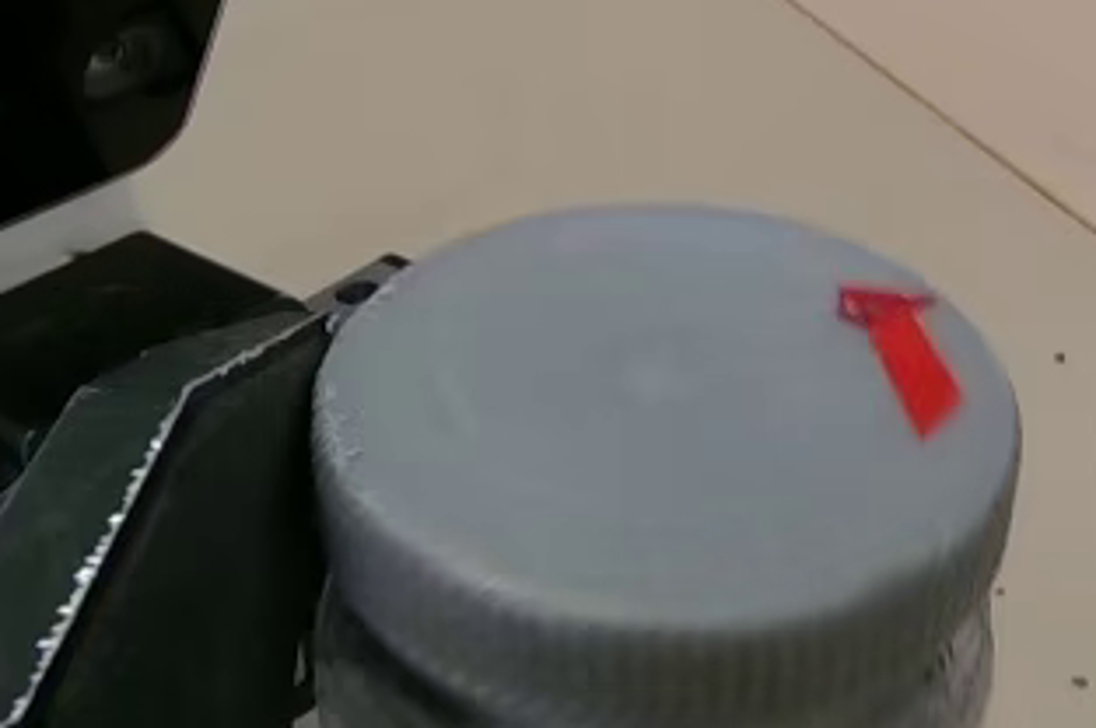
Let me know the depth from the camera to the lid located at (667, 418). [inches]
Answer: 3.4 in, roughly.
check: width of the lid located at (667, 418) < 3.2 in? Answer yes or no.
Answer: Yes.
